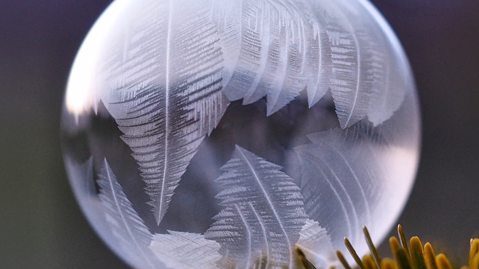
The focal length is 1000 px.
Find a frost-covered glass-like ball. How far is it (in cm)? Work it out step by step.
Location: (239, 120)
Endpoints: (67, 166), (411, 77)
Span in pixels = sqrt((411 - 67)^2 + (166 - 77)^2) = 355 px
True span ≈ 4.5 cm
Depth = focal length * true span / span in pixels = 1000 * 4.5 / 355 = 12.7 cm
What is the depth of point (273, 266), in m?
0.131
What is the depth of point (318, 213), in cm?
12.7
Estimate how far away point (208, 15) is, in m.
0.125
